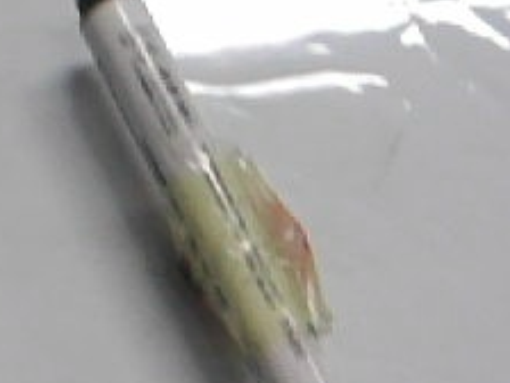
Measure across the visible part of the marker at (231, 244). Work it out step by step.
True size ≈ 2.6 cm
Endpoints: (189, 270), (287, 212)
Size in pixels = √((287 - 189)² + (270 - 212)²) = 114 px
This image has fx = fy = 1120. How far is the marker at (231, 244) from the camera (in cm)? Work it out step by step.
Depth = focal length × true size / size in pixels = 1120 × 2.6 / 114 = 25.5 cm
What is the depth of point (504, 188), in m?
0.280
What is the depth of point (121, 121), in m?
0.275
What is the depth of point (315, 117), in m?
0.280
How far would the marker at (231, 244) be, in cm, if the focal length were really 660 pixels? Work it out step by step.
Depth = focal length × true size / size in pixels = 660 × 2.6 / 114 = 15.1 cm
